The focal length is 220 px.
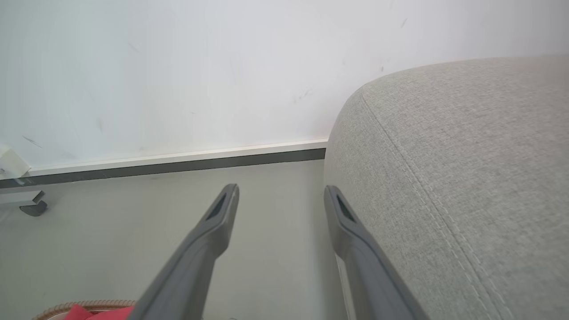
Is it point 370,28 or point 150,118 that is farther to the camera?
point 150,118

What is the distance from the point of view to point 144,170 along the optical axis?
71.3cm

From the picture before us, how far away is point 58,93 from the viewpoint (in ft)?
1.747

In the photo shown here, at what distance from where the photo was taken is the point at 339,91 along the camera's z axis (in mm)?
542

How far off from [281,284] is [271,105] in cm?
42.5

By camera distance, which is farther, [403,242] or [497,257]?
[403,242]

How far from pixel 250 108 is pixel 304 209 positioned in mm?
300

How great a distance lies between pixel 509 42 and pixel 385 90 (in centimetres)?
48.2

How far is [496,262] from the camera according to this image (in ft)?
0.358

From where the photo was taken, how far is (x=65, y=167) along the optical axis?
69.0 centimetres

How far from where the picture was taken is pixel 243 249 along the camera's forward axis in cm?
49.1

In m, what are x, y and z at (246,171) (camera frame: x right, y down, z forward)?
(-0.117, -0.018, 0.687)

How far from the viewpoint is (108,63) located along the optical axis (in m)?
0.488

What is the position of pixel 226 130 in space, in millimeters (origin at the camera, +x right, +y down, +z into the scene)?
(-164, -132, 620)

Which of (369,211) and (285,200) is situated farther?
(285,200)

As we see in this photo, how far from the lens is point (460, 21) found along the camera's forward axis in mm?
428

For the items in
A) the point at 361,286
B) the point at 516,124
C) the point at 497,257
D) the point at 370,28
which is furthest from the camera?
the point at 370,28

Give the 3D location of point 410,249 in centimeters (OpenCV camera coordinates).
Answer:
(8.8, 5.0, 14.7)

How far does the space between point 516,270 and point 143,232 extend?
66.8cm

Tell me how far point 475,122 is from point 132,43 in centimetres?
62.1

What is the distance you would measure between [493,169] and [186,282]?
18.8 cm

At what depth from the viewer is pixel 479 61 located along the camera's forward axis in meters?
0.239

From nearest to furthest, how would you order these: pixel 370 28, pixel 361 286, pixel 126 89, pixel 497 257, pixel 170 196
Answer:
1. pixel 361 286
2. pixel 497 257
3. pixel 370 28
4. pixel 126 89
5. pixel 170 196
